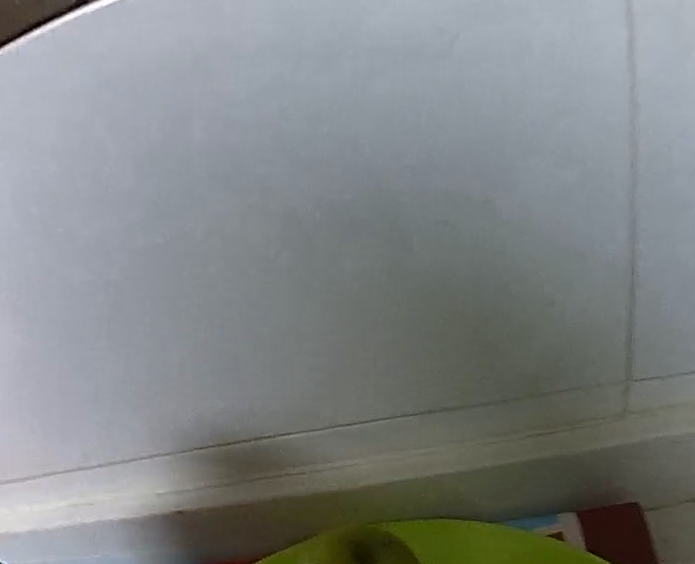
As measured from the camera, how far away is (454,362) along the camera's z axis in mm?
221

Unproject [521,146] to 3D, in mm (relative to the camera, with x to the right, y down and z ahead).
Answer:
(56, -48, 189)

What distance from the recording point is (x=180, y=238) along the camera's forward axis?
0.685 ft

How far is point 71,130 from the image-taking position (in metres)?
0.195

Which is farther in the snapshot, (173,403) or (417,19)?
(173,403)

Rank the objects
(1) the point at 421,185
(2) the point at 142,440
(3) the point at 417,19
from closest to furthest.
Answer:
1. (3) the point at 417,19
2. (1) the point at 421,185
3. (2) the point at 142,440

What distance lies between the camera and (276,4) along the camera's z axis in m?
0.177

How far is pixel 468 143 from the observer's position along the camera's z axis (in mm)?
190

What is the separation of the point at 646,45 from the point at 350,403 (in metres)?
0.175

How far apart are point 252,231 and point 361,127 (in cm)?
5.2

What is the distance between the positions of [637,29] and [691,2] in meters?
0.024

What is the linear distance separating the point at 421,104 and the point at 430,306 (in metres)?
0.074

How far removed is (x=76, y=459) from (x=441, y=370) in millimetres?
178

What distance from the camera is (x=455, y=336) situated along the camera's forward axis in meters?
0.217

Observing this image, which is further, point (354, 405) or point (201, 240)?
point (354, 405)

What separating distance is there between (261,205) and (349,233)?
33 millimetres

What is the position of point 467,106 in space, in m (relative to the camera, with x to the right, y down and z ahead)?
(0.036, -0.059, 0.185)

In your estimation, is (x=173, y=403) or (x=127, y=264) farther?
(x=173, y=403)

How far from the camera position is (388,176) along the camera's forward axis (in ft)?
0.644

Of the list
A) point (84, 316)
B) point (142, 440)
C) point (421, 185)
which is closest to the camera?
point (421, 185)

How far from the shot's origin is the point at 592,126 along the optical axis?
18.3 cm

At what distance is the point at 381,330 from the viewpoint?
0.714 feet

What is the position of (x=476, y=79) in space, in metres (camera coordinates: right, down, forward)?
(0.038, -0.068, 0.182)
